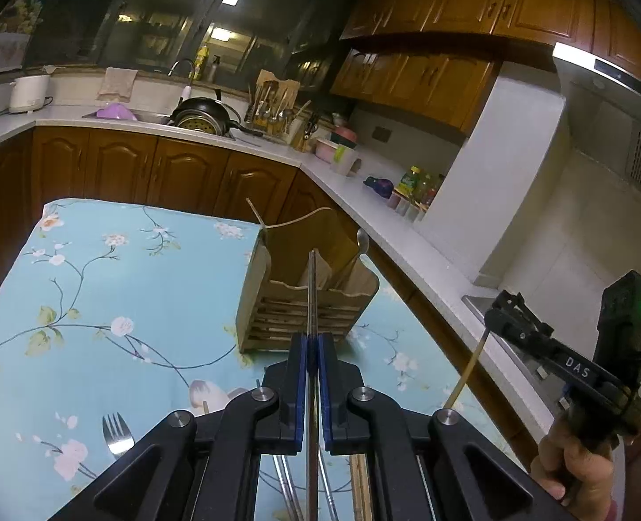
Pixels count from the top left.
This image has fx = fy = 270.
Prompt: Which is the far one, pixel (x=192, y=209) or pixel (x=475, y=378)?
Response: Pixel (x=192, y=209).

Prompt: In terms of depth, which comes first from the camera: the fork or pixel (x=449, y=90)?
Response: The fork.

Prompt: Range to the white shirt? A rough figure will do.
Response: White shirt not found.

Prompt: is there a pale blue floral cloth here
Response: Yes.

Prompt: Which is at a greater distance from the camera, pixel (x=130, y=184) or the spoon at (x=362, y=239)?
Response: Pixel (x=130, y=184).

